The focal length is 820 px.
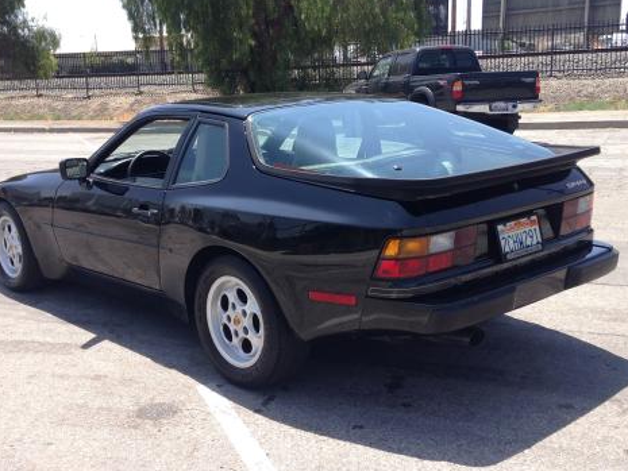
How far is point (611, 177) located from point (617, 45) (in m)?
20.5

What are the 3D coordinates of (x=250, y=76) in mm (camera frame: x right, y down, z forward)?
(-2035, -5107, 26168)

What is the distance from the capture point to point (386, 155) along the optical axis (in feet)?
14.8

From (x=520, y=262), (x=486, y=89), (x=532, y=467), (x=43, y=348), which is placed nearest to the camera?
(x=532, y=467)

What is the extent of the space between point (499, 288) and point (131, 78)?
33.6 meters

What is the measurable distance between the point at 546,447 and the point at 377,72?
1500cm

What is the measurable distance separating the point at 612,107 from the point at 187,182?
20287mm

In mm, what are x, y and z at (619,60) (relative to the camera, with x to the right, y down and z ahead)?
(9616, -5544, 26322)

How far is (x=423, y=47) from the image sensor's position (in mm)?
17103

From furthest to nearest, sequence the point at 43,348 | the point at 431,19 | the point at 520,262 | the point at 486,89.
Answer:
the point at 431,19 > the point at 486,89 > the point at 43,348 > the point at 520,262

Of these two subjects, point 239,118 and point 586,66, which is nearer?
point 239,118

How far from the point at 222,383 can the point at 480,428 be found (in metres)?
1.40

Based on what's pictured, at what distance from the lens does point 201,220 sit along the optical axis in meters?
4.32

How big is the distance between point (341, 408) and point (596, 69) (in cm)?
2443

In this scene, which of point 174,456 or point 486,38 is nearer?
point 174,456

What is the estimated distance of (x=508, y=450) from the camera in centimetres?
360

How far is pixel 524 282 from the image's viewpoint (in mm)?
4009

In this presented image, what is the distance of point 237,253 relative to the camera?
417 cm

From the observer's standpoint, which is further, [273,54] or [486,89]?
[273,54]

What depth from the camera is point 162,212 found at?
462cm

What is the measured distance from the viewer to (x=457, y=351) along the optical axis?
189 inches

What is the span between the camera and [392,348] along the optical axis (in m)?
4.88

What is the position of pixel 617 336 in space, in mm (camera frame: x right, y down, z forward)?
(1797, 599, 4967)
